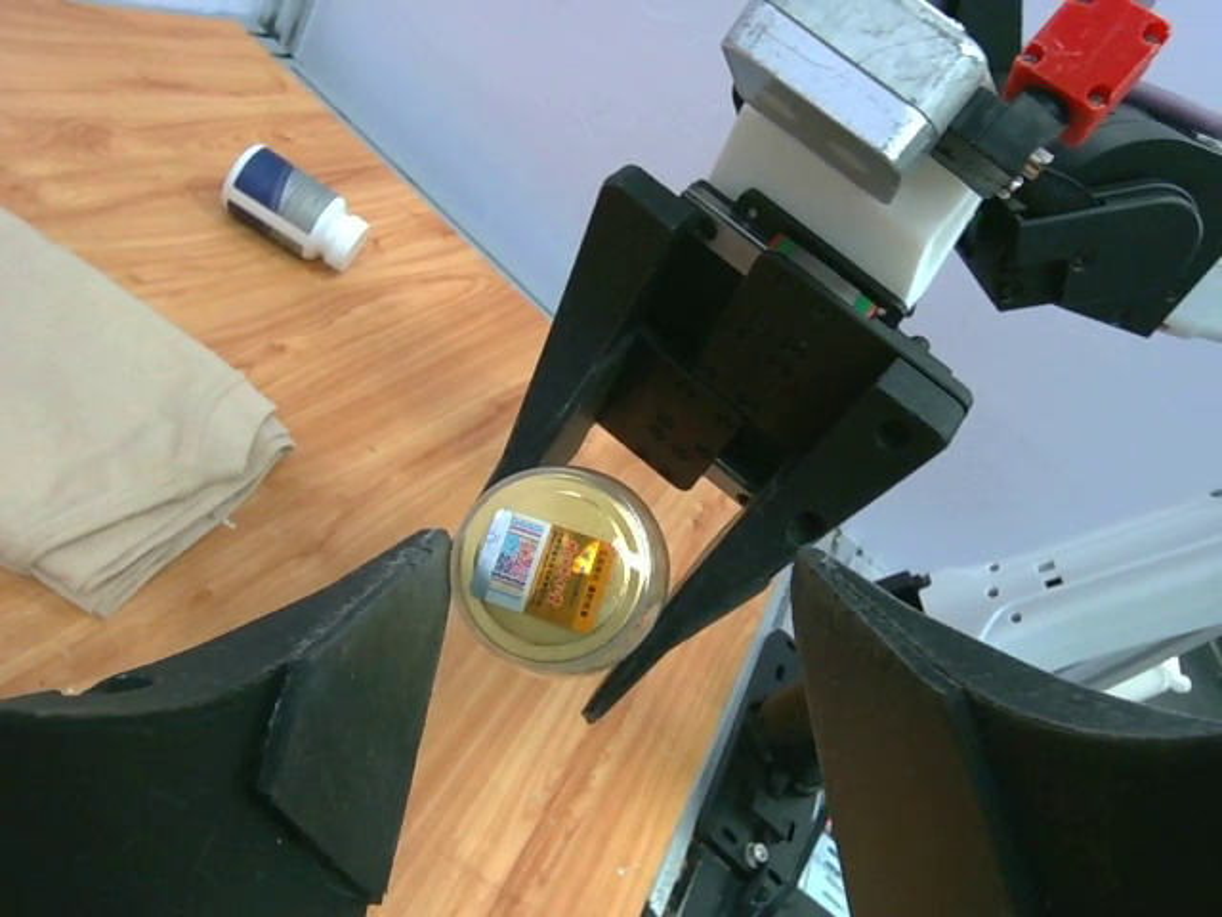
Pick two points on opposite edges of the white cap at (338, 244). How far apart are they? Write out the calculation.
True span ≈ 3.6 cm
Edges: (325, 258), (362, 222)
Apparent span = √((362 - 325)² + (258 - 222)²) = 52 px
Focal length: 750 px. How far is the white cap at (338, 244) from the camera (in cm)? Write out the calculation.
Distance from the camera = focal length × true span / apparent span = 750 × 3.6 / 52 = 51.9 cm
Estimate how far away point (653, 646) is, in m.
0.197
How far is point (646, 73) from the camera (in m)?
0.657
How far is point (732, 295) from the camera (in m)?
0.194
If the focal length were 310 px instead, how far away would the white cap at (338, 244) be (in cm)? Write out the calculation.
Distance from the camera = focal length × true span / apparent span = 310 × 3.6 / 52 = 21.5 cm
